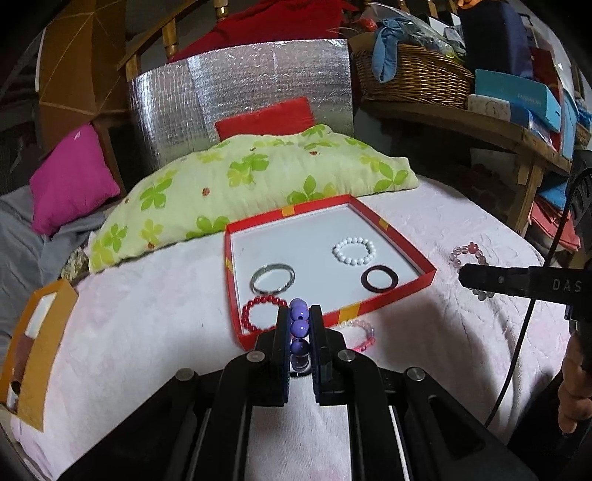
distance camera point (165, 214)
16.7 in
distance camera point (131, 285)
13.9 in
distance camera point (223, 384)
2.3 in
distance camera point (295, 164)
18.5 in
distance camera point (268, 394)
2.5 in
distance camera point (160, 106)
28.0 in
